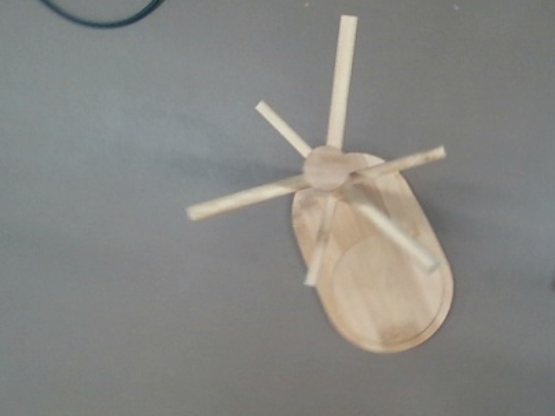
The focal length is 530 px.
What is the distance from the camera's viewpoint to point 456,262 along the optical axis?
551 millimetres

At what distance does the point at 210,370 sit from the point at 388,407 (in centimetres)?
20.1

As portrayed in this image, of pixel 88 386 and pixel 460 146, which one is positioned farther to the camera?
pixel 88 386

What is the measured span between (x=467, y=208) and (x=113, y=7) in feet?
1.436

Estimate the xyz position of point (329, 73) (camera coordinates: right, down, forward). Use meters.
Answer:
(0.056, -0.142, 0.574)

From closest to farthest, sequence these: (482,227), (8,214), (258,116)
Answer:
(482,227)
(258,116)
(8,214)

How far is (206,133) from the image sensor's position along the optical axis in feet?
1.946

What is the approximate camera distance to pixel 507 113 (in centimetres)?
54.5

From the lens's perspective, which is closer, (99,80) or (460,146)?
(460,146)

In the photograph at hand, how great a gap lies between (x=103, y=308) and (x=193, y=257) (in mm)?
119

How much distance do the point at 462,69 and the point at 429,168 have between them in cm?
10.8

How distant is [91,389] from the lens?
24.07 inches

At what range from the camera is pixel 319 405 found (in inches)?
22.54

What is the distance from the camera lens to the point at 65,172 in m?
0.616

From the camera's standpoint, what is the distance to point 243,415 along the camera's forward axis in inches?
23.03

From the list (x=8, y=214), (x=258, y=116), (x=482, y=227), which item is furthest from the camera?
(x=8, y=214)

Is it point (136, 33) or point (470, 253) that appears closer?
point (470, 253)

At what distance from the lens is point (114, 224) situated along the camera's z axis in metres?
0.608

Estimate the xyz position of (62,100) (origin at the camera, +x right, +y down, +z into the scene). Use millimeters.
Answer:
(-235, -116, 617)

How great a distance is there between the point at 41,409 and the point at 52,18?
1.444ft

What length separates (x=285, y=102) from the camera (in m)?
0.581

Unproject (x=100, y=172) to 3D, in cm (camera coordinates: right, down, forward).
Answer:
(-19.3, -3.8, 61.0)

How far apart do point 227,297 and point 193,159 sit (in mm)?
155
